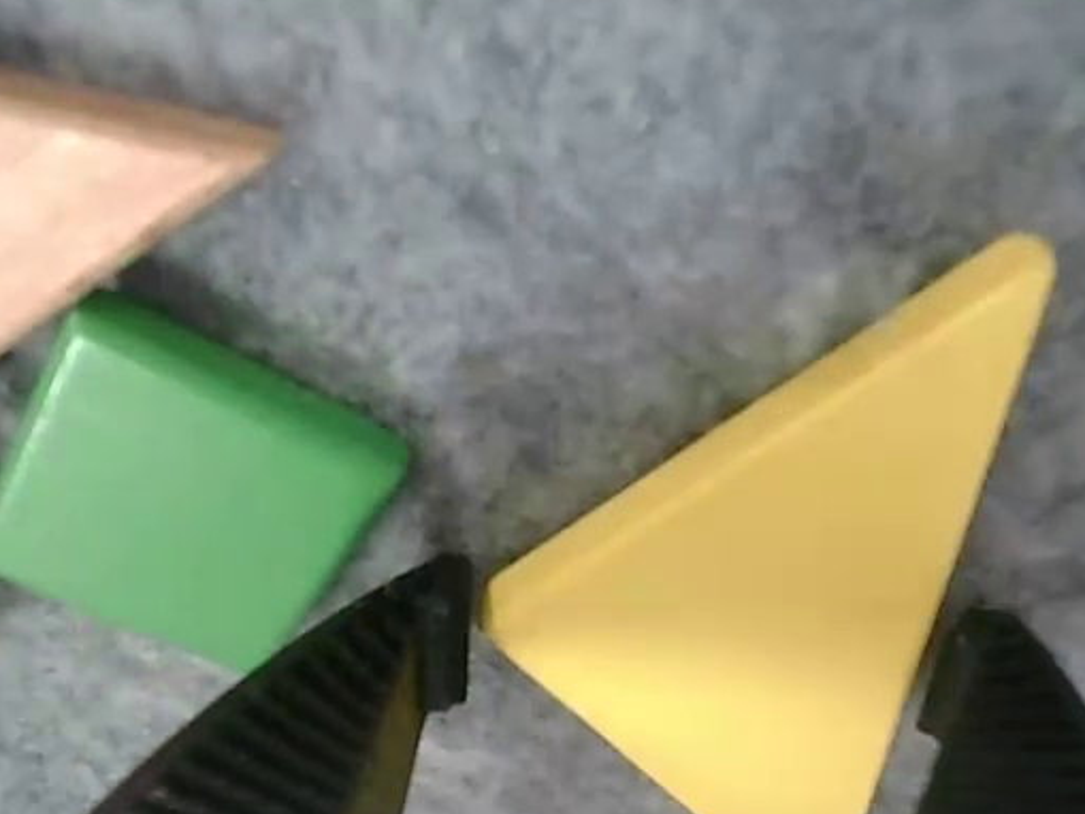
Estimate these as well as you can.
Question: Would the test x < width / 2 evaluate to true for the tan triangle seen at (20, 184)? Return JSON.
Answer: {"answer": "yes"}

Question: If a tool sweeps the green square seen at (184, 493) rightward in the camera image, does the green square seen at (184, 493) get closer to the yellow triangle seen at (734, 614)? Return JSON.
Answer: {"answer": "yes"}

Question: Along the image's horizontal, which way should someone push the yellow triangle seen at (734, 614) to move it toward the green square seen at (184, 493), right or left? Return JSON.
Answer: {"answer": "left"}

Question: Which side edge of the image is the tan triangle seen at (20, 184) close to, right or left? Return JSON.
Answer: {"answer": "left"}

